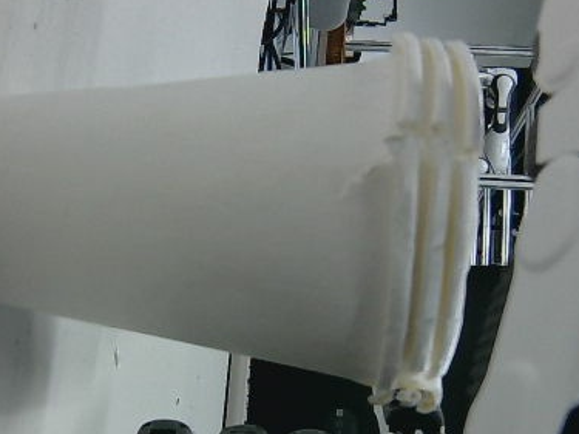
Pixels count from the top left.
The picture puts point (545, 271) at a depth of 8.2 cm.
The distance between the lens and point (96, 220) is 15.4 cm.
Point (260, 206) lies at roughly 14.5 cm from the camera.
